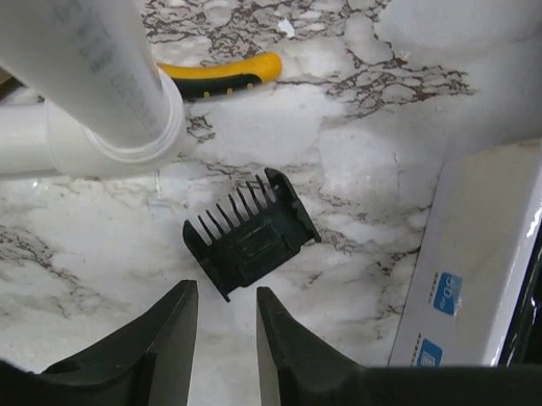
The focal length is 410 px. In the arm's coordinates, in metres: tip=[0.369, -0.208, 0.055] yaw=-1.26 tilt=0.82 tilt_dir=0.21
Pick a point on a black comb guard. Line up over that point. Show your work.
Black comb guard: at (250, 233)
Going straight down, the gripper lands at: (219, 284)
Offset right in the picture ≈ 0.014 m
Offset up in the picture ≈ 0.022 m
Picture right, in the arm's axes = (cos(yaw), sin(yaw)) = (cos(-1.26), sin(-1.26)) = (0.306, -0.952)
Picture up, in the arm's axes = (-sin(yaw), cos(yaw)) = (0.952, 0.306)
Move = offset right × picture right + offset up × picture up = 0.014 × (0.306, -0.952) + 0.022 × (0.952, 0.306) = (0.025, -0.007) m
New position = tip + move = (0.369, -0.208) + (0.025, -0.007) = (0.394, -0.215) m
Length of the move = √(0.025² + (-0.007)²) = 0.026 m
Lined up to begin with (within 0.02 m)? 0.026 ≥ 0.02, so no
